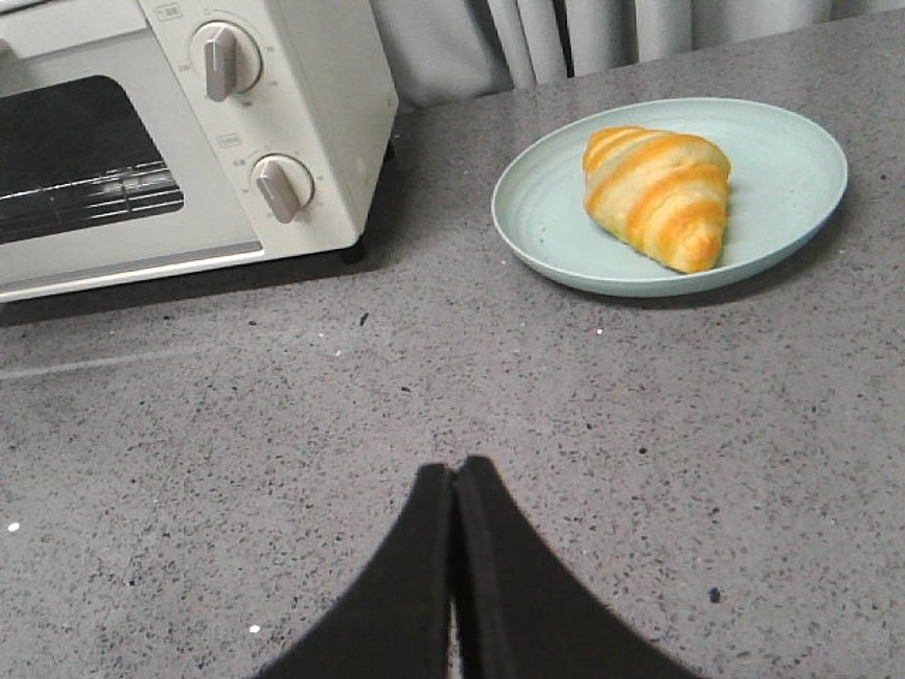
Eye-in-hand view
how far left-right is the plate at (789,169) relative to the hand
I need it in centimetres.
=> It's 20.4 centimetres to the right.
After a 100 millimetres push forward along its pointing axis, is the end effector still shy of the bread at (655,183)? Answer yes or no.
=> yes
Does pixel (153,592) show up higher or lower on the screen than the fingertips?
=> Pixel (153,592) is lower in the image.
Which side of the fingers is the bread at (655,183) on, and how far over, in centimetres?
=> About 11.3 centimetres to the right.
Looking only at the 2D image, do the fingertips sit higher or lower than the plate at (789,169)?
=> In the 2D image, the fingertips appear lower than the plate at (789,169).
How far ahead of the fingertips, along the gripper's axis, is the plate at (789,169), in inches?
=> Around 12.8 inches forward.
